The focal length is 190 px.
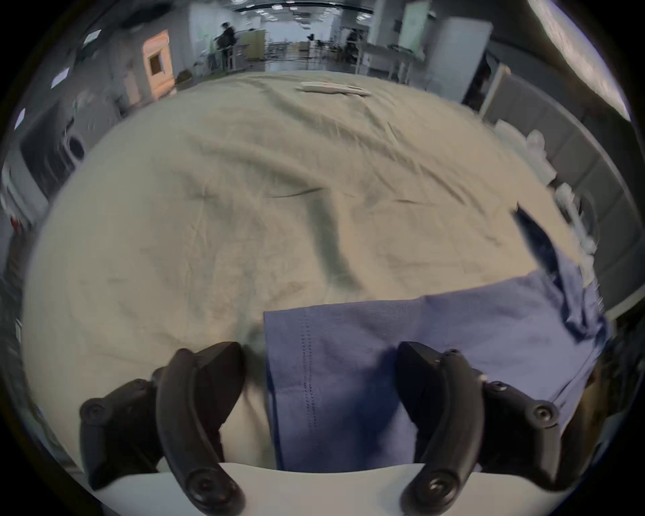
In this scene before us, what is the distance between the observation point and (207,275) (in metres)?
0.104

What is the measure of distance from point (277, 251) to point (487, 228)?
8.22 inches

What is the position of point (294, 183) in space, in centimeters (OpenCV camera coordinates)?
(-2.2, -5.9, 14.2)

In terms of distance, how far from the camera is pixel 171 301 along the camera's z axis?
9.3 centimetres

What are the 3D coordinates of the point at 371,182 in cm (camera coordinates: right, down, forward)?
(4.2, -6.6, 15.2)

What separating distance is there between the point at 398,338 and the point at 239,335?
0.106 m

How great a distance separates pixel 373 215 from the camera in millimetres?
139

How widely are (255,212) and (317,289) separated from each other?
0.232ft

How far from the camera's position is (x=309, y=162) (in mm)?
151

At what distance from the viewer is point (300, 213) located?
0.131 meters

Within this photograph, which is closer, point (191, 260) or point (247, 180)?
point (191, 260)

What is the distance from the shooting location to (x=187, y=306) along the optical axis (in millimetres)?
93

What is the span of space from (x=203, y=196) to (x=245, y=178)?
38mm

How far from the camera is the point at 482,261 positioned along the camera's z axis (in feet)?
0.430

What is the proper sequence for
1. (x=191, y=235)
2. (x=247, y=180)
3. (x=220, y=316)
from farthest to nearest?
1. (x=247, y=180)
2. (x=191, y=235)
3. (x=220, y=316)

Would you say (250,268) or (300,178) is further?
(300,178)

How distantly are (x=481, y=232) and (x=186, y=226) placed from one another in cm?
26.4

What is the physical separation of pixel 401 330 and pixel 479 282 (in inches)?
3.08

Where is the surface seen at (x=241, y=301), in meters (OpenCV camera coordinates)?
(-0.045, 0.024, 0.099)

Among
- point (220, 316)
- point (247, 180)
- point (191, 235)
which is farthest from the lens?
point (247, 180)

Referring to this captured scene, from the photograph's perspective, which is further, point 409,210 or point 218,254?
point 409,210

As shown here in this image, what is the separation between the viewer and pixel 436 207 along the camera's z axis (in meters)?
0.154

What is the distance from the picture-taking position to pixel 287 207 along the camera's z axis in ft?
0.435
